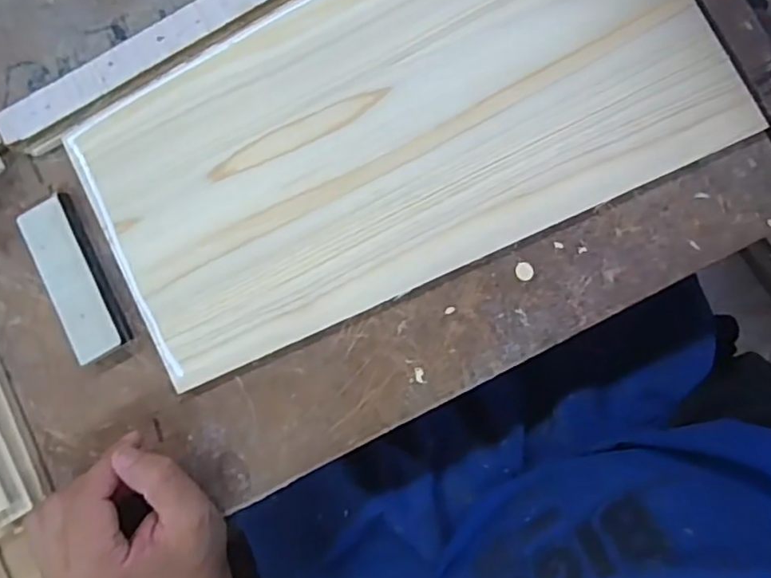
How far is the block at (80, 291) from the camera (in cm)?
40.5
